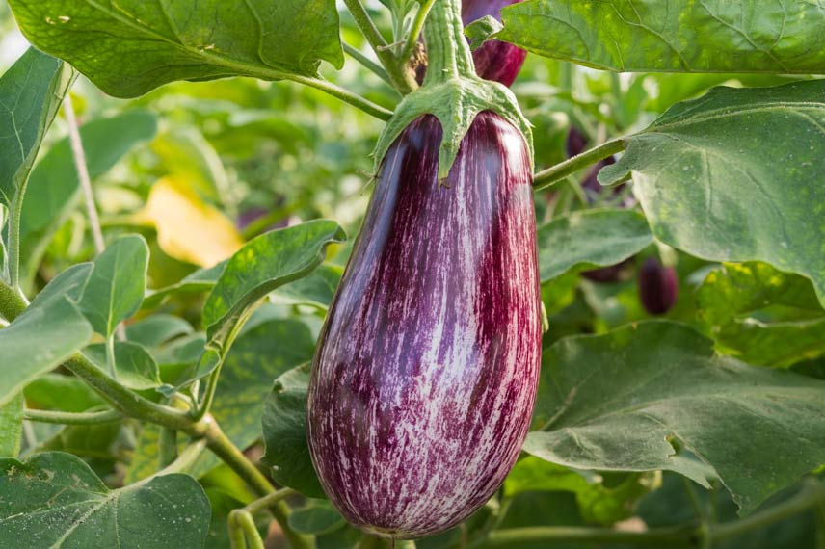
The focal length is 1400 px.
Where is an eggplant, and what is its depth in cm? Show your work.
Pixel: (431, 336)
Edge pixels: (390, 535), (480, 114)
Size in pixels = √((480 - 390)² + (535 - 114)²) = 431 px
Physical size ≈ 15.7 cm
Distance = focal length × physical size / size in pixels = 1400 × 15.7 / 431 = 51.0 cm
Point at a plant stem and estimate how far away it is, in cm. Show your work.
Pixel: (84, 173)
Edge pixels: (66, 94), (101, 252)
Size in pixels = √((101 - 66)² + (252 - 94)²) = 162 px
Physical size ≈ 8.2 cm
Distance = focal length × physical size / size in pixels = 1400 × 8.2 / 162 = 70.9 cm
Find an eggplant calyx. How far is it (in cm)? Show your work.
Pixel: (454, 114)
Edge pixels: (381, 133), (516, 102)
Size in pixels = √((516 - 381)² + (133 - 102)²) = 139 px
Physical size ≈ 5.2 cm
Distance = focal length × physical size / size in pixels = 1400 × 5.2 / 139 = 52.4 cm
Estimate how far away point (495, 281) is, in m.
0.510
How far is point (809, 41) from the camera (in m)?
0.533
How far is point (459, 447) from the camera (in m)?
0.500
